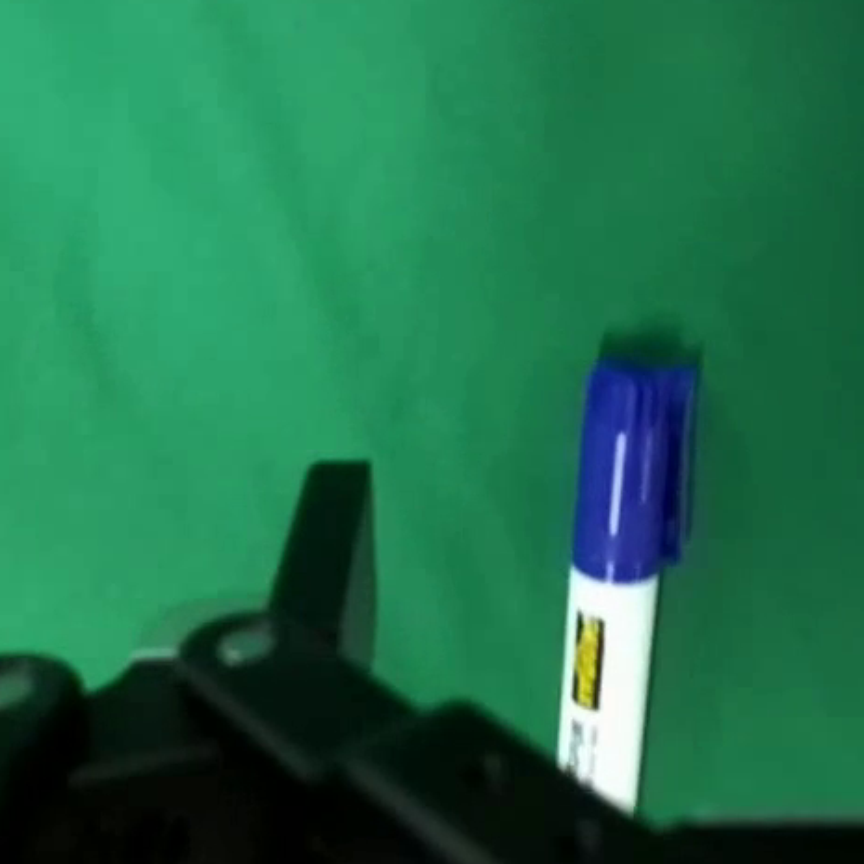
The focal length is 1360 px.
**real length of the blue cap located at <638, 398>? Spell it out.**
four centimetres

